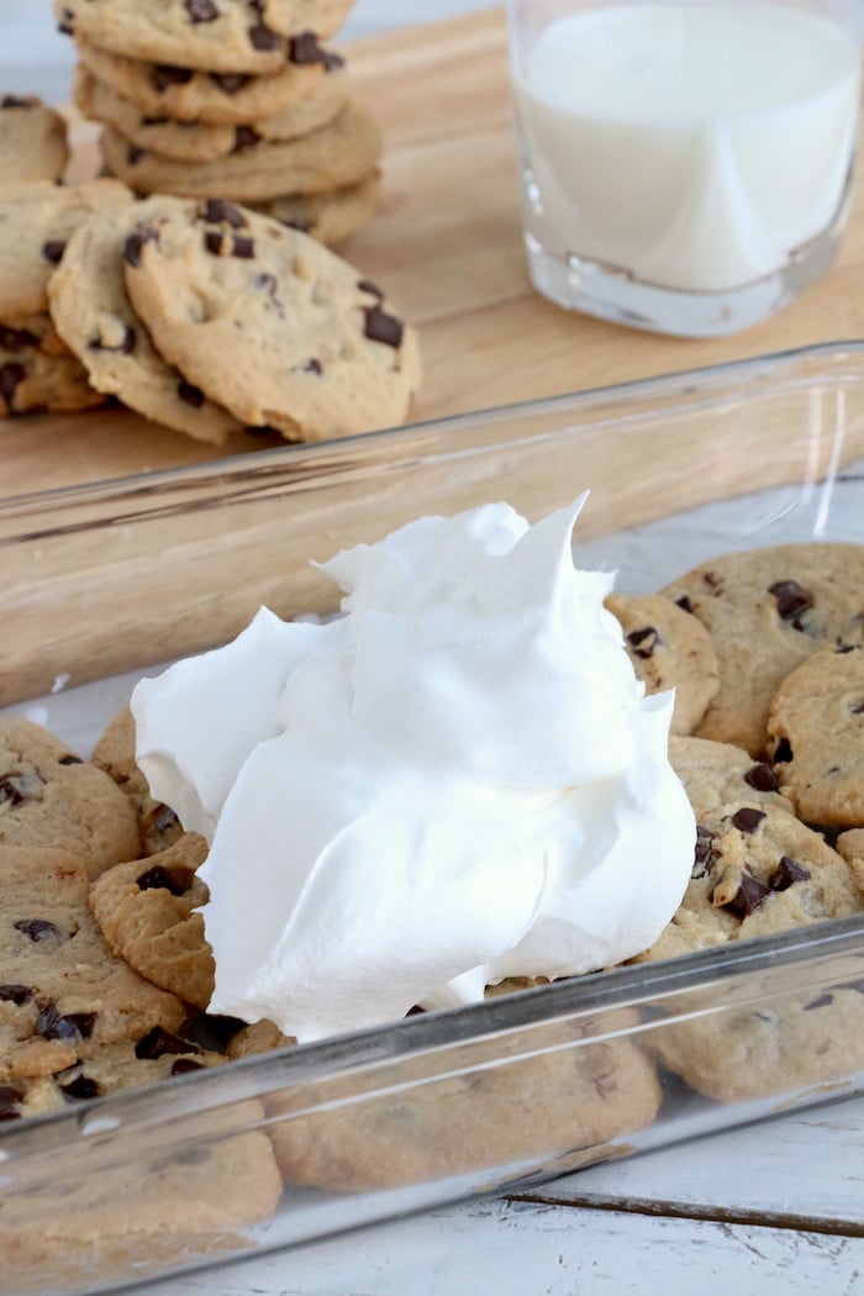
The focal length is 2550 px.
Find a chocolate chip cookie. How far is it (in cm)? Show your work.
Pixel: (469, 1109)
Opposite edges: (275, 1147), (656, 1073)
Size in the image = sqrt((656 - 275)**2 + (1147 - 1073)**2) = 388 px
Actual size ~ 6.9 cm
Depth = focal length * actual size / size in the image = 2550 * 6.9 / 388 = 45.3 cm
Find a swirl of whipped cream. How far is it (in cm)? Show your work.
Pixel: (423, 779)
Opposite edges: (206, 907), (630, 670)
Size in the image = sqrt((630 - 206)**2 + (907 - 670)**2) = 486 px
Actual size ~ 8.8 cm
Depth = focal length * actual size / size in the image = 2550 * 8.8 / 486 = 46.2 cm
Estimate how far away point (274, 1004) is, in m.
0.452
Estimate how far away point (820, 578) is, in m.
0.573
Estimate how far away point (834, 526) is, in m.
0.605
